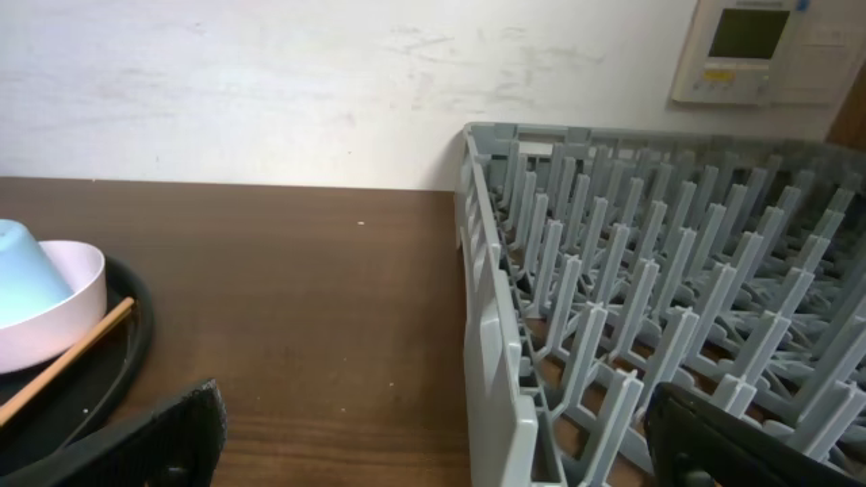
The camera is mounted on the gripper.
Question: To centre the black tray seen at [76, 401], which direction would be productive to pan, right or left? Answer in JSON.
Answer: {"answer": "left"}

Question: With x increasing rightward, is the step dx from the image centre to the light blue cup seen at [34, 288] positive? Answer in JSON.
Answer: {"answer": "no"}

